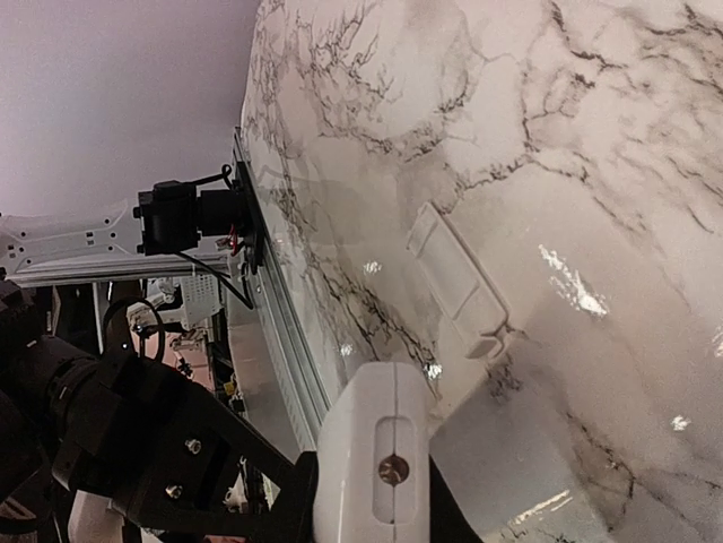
1. How far is the spot at pixel (548, 379) from me, looking through this camera? Use a full sentence.
The spot at pixel (548, 379) is at a depth of 9.6 cm.
2. Please report the distance between the lens and the spot at pixel (661, 312). Use a full sentence.
From where the picture was taken, the spot at pixel (661, 312) is about 6.5 cm away.
3. Quick sanity check: the spot at pixel (288, 360) more than 80 cm out from the camera? True or false?
false
4. What is the distance between the camera and the spot at pixel (27, 145)? Use a full sentence.
The camera sees the spot at pixel (27, 145) at a depth of 49.6 cm.
5. Estimate how far from the lens the spot at pixel (114, 347) is. Use a full sentence.
The distance between the lens and the spot at pixel (114, 347) is 13.7 cm.
6. Can you tell me whether the spot at pixel (468, 128) or the spot at pixel (386, 155) is closer to the camera? Use a full sentence.
Between the spot at pixel (468, 128) and the spot at pixel (386, 155), the lens is nearest to the spot at pixel (468, 128).
